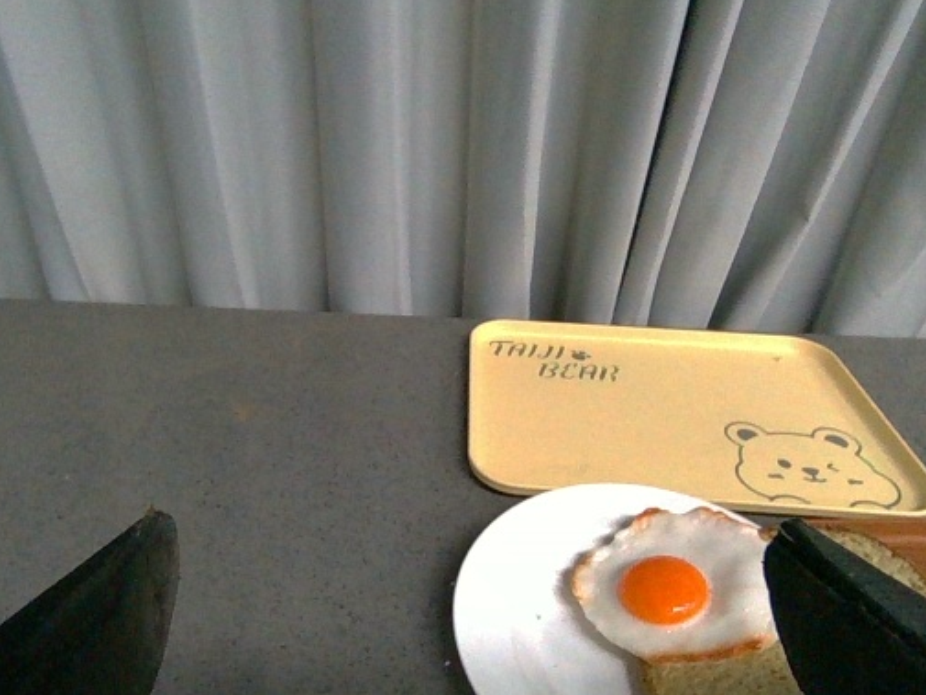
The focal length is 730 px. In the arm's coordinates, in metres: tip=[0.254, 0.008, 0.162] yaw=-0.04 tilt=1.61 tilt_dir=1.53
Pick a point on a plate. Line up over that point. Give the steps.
Plate: at (551, 681)
Going straight down, the gripper lands: below the image
Offset right in the image ≈ 0.070 m
Offset up in the image ≈ 0.166 m
Image right, in the arm's axes = (cos(yaw), sin(yaw)) = (cos(-0.04), sin(-0.04)) = (0.999, -0.040)
Image up, in the arm's axes = (-sin(yaw), cos(yaw)) = (0.040, 0.999)
Move = offset right × image right + offset up × image up = 0.070 × (0.999, -0.040) + 0.166 × (0.040, 0.999) = (0.077, 0.163) m
New position = tip + move = (0.254, 0.008) + (0.077, 0.163) = (0.331, 0.171) m
Distance to move = √(0.077² + 0.163²) = 0.180 m
Already lined up (within 0.02 m)? 0.180 ≥ 0.02, so no
